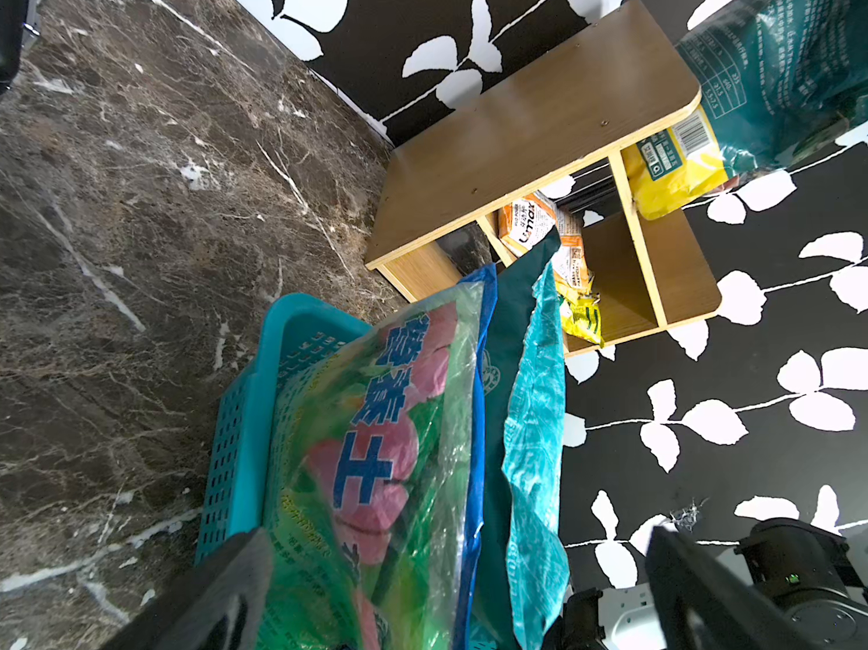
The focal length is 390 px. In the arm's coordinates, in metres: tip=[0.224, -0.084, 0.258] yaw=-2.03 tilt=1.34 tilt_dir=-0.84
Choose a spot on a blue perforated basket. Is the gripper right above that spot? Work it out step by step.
Blue perforated basket: at (305, 331)
Where the gripper would land: (45, 602)
Error right in the picture ~ 0.034 m
Error up in the picture ~ 0.142 m
Picture right, in the arm's axes = (cos(yaw), sin(yaw)) = (cos(-2.03), sin(-2.03)) = (-0.443, -0.896)
Picture up, in the arm's axes = (-sin(yaw), cos(yaw)) = (0.896, -0.443)
Move = error right * picture right + error up * picture up = 0.034 * (-0.443, -0.896) + 0.142 * (0.896, -0.443) = (0.112, -0.093) m
New position = tip + move = (0.224, -0.084) + (0.112, -0.093) = (0.336, -0.177) m
Length of the move = sqrt(0.112**2 + (-0.093)**2) = 0.146 m
Lined up (within 0.02 m)? 0.146 >= 0.02, so no
